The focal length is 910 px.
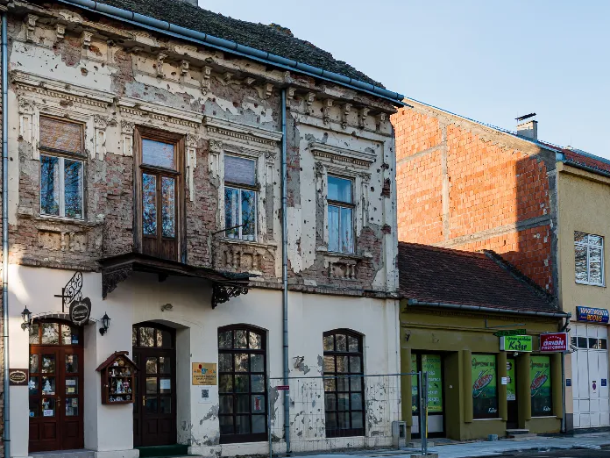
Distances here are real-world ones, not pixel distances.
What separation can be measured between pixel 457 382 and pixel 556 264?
18.6 feet

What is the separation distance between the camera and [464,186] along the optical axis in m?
29.5

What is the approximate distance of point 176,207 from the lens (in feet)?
58.8

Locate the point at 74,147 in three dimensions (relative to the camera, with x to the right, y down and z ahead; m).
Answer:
(-4.21, -1.48, 16.47)

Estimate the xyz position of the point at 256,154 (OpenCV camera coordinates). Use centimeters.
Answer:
(-104, -159, 1952)

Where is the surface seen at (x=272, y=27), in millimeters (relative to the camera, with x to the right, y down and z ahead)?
(-895, -5473, 24769)

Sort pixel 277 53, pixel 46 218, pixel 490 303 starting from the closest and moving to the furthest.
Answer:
pixel 46 218 < pixel 277 53 < pixel 490 303

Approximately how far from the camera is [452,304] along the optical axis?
75.9 feet

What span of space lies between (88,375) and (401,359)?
8424 mm

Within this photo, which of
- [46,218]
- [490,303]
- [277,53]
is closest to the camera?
[46,218]

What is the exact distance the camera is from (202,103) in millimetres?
18564

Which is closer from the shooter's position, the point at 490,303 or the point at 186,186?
the point at 186,186

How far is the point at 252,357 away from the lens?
19.1 meters

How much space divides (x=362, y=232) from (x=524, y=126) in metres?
12.2

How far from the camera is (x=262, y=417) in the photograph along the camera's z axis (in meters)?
19.0

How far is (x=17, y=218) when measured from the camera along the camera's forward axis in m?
15.4

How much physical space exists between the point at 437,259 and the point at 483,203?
4275 mm

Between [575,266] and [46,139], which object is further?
[575,266]

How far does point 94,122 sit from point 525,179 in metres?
15.5

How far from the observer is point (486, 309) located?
24.1 meters

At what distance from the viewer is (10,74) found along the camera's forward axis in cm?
1557

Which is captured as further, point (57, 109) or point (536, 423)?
point (536, 423)

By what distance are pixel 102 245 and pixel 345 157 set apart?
6857mm
